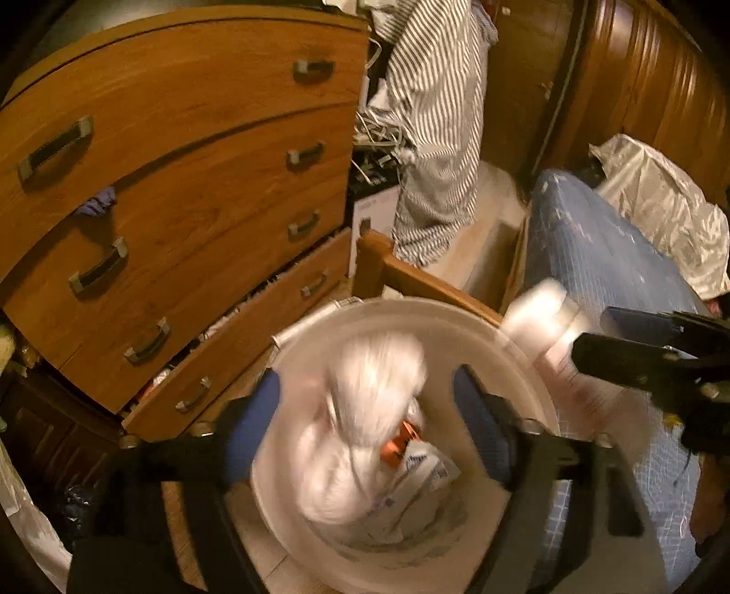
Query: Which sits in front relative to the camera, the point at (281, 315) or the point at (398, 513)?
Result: point at (398, 513)
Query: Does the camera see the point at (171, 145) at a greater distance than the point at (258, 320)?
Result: no
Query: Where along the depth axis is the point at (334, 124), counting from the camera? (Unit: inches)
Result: 20.0
